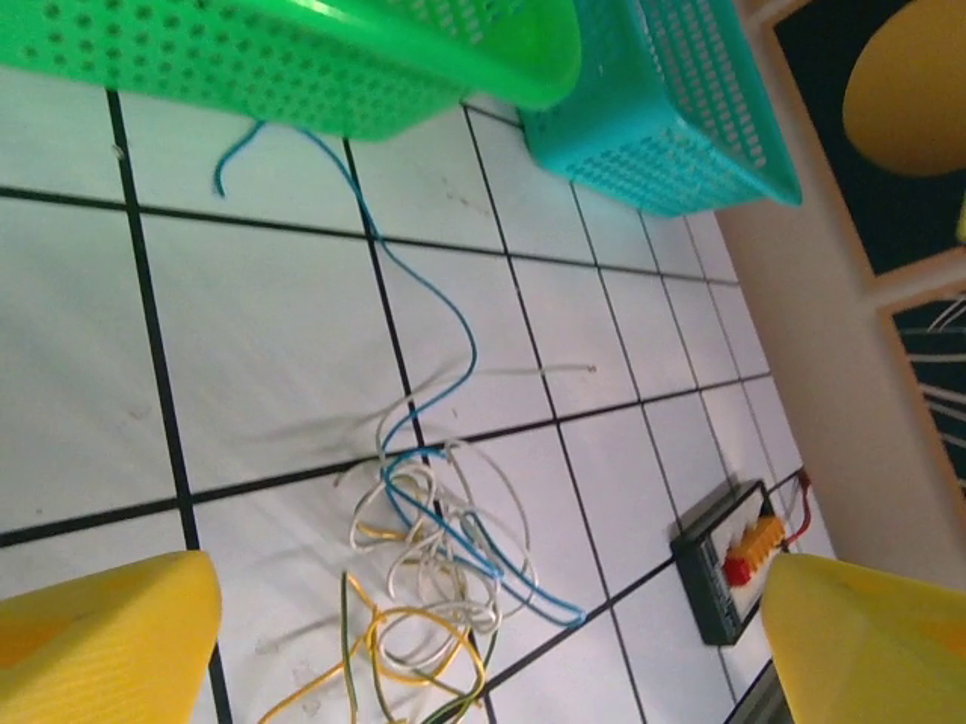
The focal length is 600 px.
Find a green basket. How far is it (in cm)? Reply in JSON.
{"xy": [356, 68], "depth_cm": 20.7}
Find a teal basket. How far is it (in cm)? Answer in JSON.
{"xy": [666, 127], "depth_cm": 32.8}
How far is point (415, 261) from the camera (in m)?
0.29
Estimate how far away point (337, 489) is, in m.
0.22
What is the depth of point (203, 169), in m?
0.22
